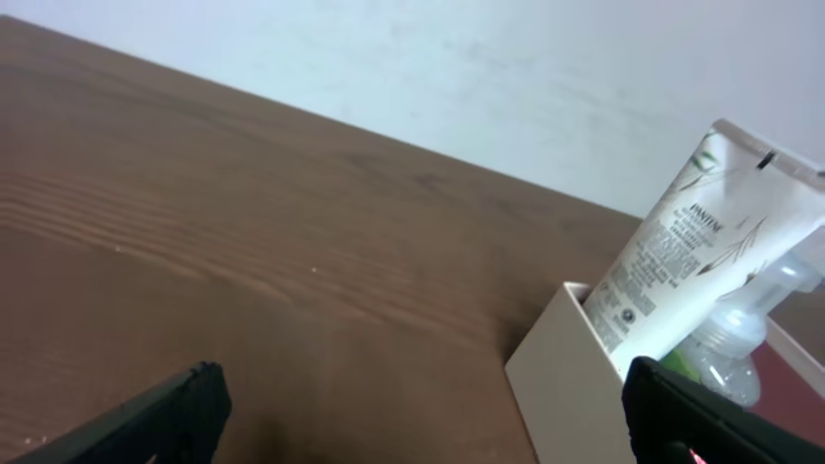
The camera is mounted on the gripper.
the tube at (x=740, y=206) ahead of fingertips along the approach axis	0.109 meters.
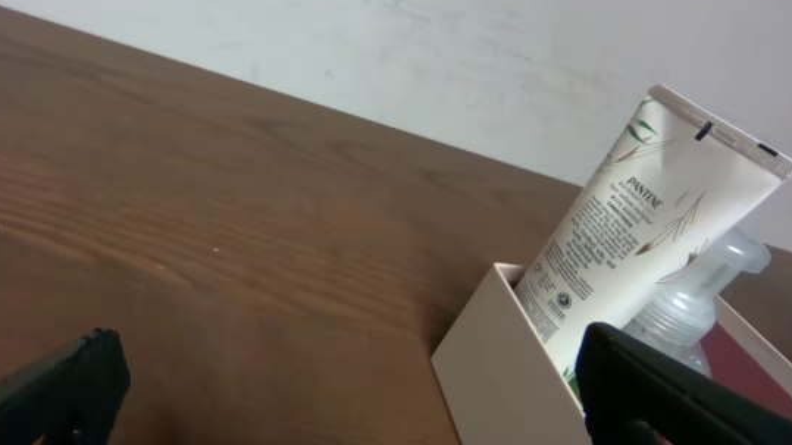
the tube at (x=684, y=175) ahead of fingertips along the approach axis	0.114 meters.
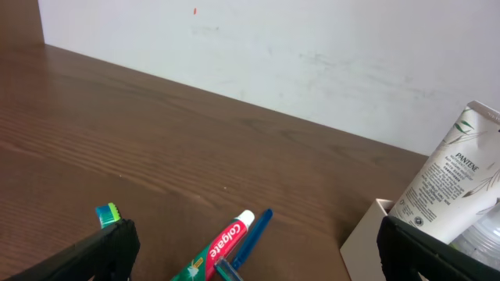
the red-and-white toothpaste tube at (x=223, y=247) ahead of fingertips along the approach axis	0.113 meters.
